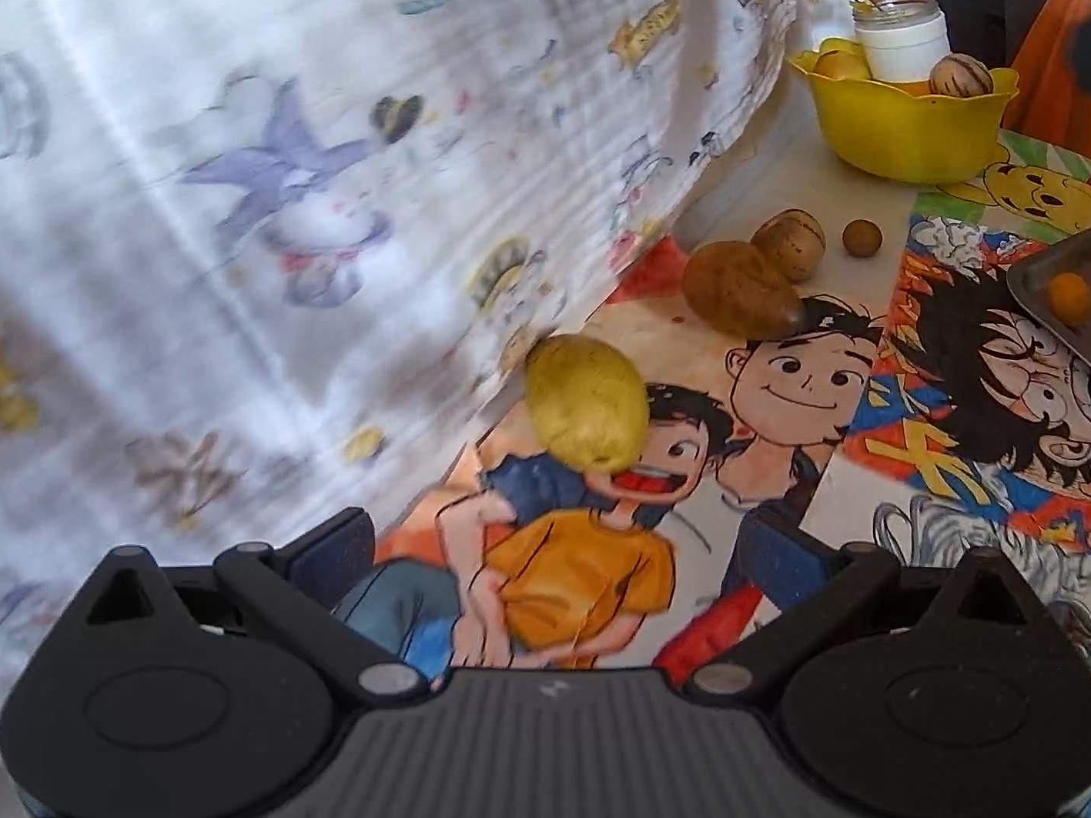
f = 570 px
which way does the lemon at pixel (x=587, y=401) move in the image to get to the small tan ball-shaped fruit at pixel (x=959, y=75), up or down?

up

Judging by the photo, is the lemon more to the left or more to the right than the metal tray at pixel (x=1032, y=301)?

left

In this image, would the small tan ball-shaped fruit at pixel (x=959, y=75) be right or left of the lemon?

right

